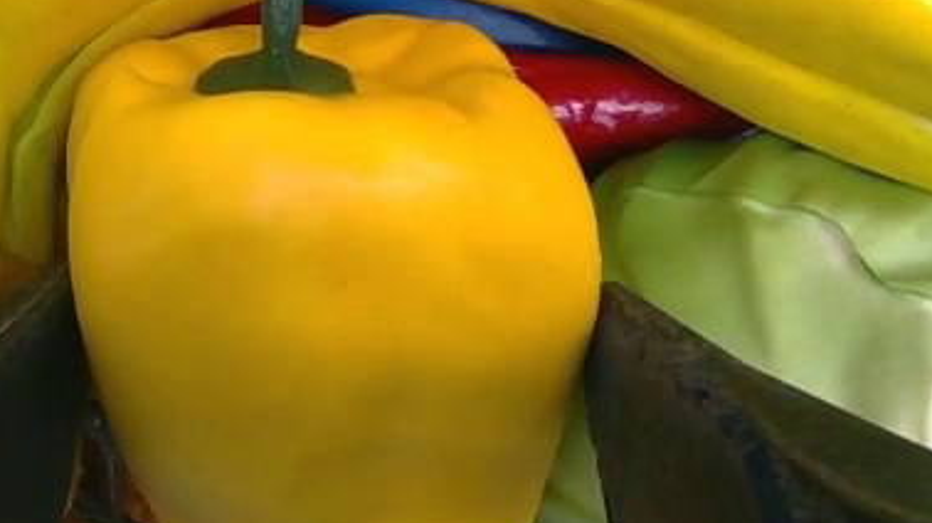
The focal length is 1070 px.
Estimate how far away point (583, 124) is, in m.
0.184
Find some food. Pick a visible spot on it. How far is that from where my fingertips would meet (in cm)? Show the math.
Where the fingertips would meet: pixel (334, 308), depth: about 14.9 cm
Food: pixel (334, 275), depth: about 11.5 cm
Forward = object depth - fingertip depth = 11.5 - 14.9 = -3.4 cm
Right of the fingertips: about 0.0 cm
Down from the fingertips: about -0.8 cm
Straight-line distance = sqrt(forward^2 + right^2 + down^2) = sqrt((-3.4)^2 + 0.0^2 + (-0.8)^2) = 3.5 cm
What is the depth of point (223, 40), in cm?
14.0
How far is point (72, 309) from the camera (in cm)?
13.9
